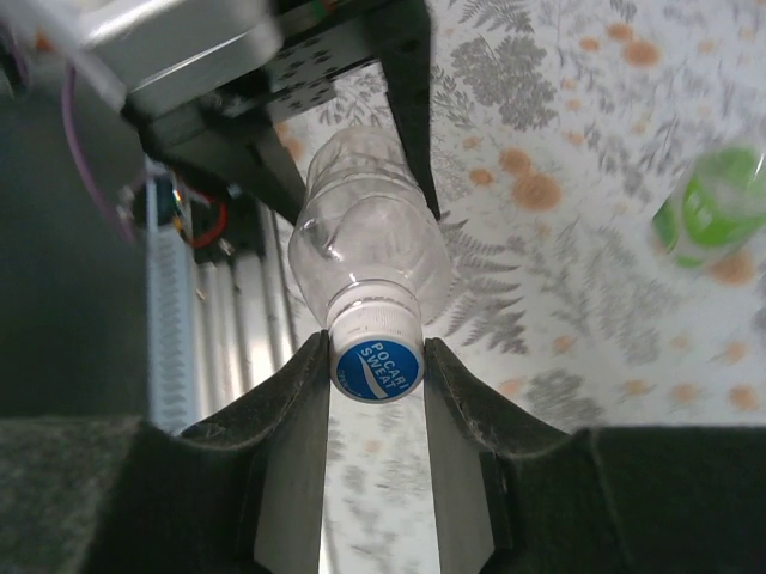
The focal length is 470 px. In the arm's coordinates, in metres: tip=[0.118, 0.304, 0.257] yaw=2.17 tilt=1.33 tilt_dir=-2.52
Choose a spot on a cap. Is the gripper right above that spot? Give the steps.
Cap: at (375, 359)
Spot straight below the gripper: (379, 345)
Error right in the image ≈ -0.001 m
Error up in the image ≈ -0.008 m
Image right, in the arm's axes = (cos(yaw), sin(yaw)) = (cos(2.17), sin(2.17)) = (-0.564, 0.826)
Image up, in the arm's axes = (-sin(yaw), cos(yaw)) = (-0.826, -0.564)
Move = error right × image right + error up × image up = -0.001 × (-0.564, 0.826) + (-0.008) × (-0.826, -0.564) = (0.007, 0.004) m
Target = tip + move = (0.118, 0.304) + (0.007, 0.004) = (0.125, 0.308) m
Length of the move = √(0.007² + 0.004²) = 0.008 m
Lined up (within 0.02 m)? 0.008 < 0.02, so yes
